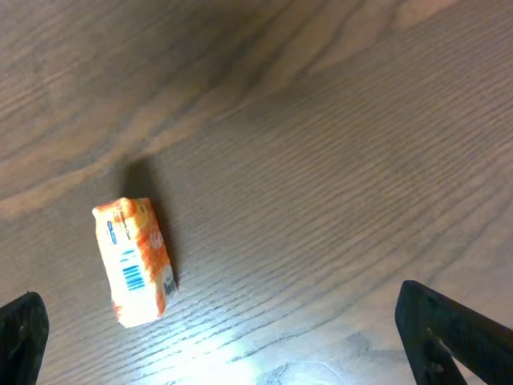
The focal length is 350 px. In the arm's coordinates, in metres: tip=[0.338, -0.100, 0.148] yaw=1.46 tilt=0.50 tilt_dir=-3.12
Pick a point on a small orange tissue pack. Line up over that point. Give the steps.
Small orange tissue pack: pixel (127, 229)
Spot straight below the gripper: (231, 253)
Error right in the image ≈ -0.060 m
Error up in the image ≈ 0.020 m
Image right, in the arm's axes = (cos(yaw), sin(yaw)) = (cos(1.46), sin(1.46)) = (0.111, 0.994)
Image up, in the arm's axes = (-sin(yaw), cos(yaw)) = (-0.994, 0.111)
Move = error right · image right + error up · image up = -0.060 · (0.111, 0.994) + 0.020 · (-0.994, 0.111) = (-0.027, -0.057) m
Target = tip + move = (0.338, -0.100) + (-0.027, -0.057) = (0.311, -0.157) m
Distance to move = √((-0.027)² + (-0.057)²) = 0.063 m
Lined up already (within 0.02 m)? 0.063 ≥ 0.02, so no
